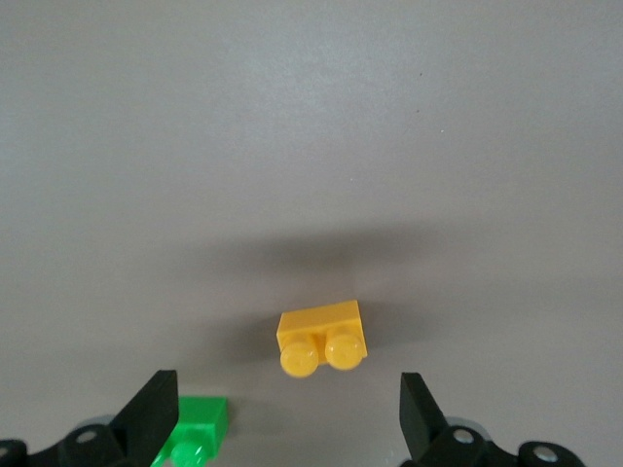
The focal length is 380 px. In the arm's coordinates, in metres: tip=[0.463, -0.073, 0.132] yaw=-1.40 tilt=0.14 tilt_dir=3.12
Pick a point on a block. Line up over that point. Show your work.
Block: pixel (316, 336)
Going straight down, the gripper lands at: (305, 280)
Offset right in the image ≈ 0.008 m
Offset up in the image ≈ -0.030 m
Image right, in the arm's axes = (cos(yaw), sin(yaw)) = (cos(-1.40), sin(-1.40)) = (0.170, -0.985)
Image up, in the arm's axes = (-sin(yaw), cos(yaw)) = (0.985, 0.170)
Move = offset right * image right + offset up * image up = 0.008 * (0.170, -0.985) + (-0.030) * (0.985, 0.170) = (-0.028, -0.013) m
Target = tip + move = (0.463, -0.073) + (-0.028, -0.013) = (0.435, -0.086) m
Distance to move = sqrt((-0.028)^2 + (-0.013)^2) = 0.031 m
Lined up already (within 0.02 m)? 0.031 >= 0.02, so no
